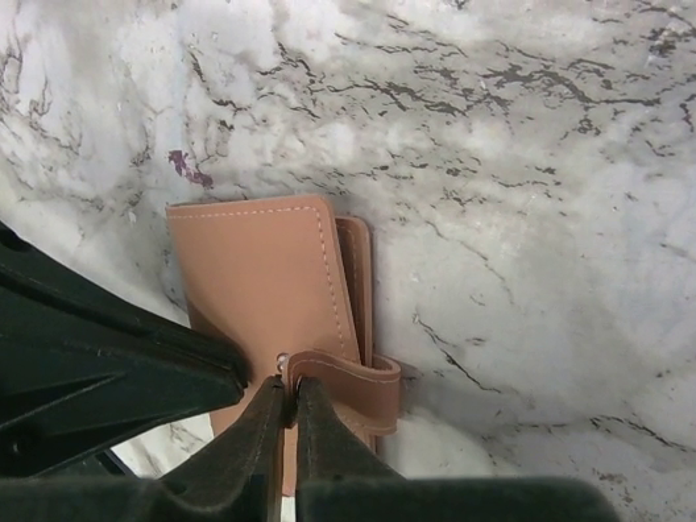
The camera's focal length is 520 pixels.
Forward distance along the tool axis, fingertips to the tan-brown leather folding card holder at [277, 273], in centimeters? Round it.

3

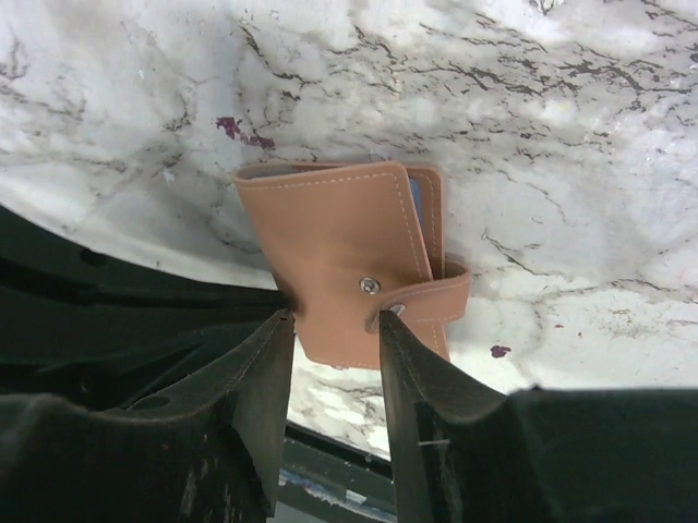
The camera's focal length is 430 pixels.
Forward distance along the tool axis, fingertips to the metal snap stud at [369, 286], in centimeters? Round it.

2

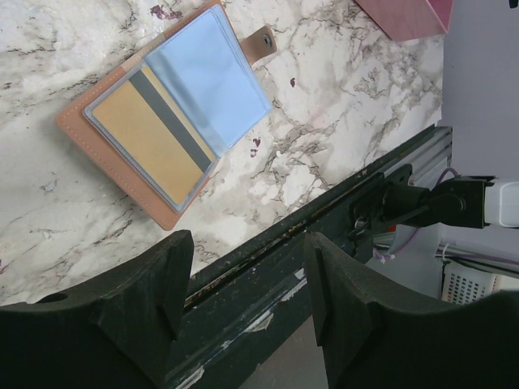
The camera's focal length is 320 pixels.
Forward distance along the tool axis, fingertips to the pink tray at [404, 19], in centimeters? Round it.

35

